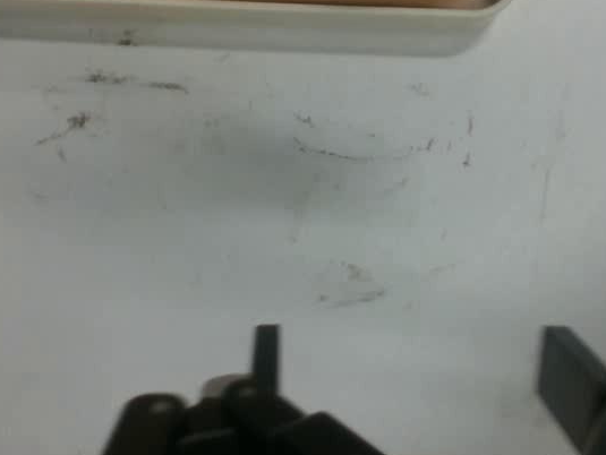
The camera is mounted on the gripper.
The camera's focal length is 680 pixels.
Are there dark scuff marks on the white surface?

Yes, there are several.

What's the distance between the tray seen at column 271, row 26 and the spot at pixel column 154, row 317? Use cm. No need to be exact.

Close to 15cm.

Along the viewing direction, how far away is the tray seen at column 271, row 26? Use cm. No need to be exact.

The tray seen at column 271, row 26 sits about 32cm away.

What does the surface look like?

It is a flat white surface with dark scuffs and scratches.

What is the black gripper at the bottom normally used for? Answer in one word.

Grasping

Guess how far the spot at pixel column 492, row 37 is from the lens. Use cm. No need to be exact.

32cm, roughly.

Find the depth of the spot at pixel column 274, row 297. Use cm. No need to be exact.

Maybe 32cm.

